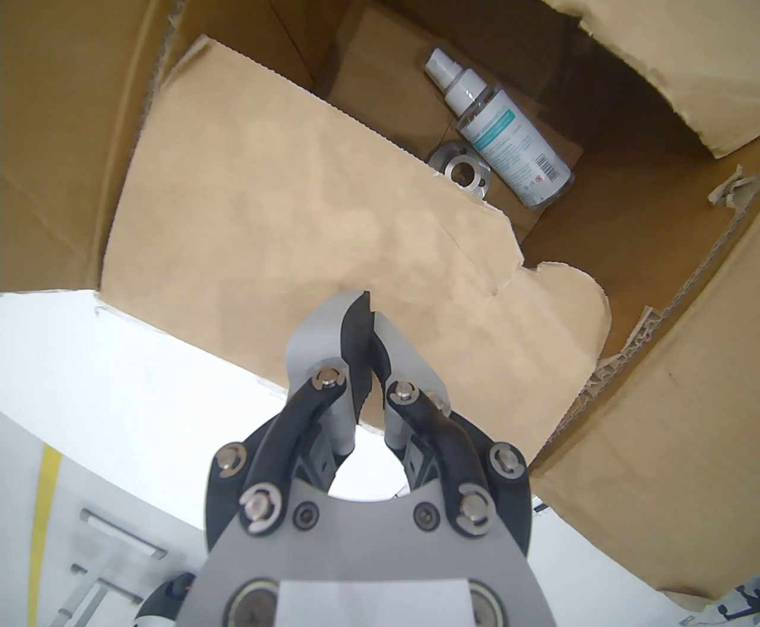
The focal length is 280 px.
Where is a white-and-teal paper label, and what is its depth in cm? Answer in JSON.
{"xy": [515, 155], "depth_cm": 20.1}
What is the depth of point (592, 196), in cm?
19.6
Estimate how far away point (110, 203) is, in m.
0.109
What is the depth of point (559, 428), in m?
0.150
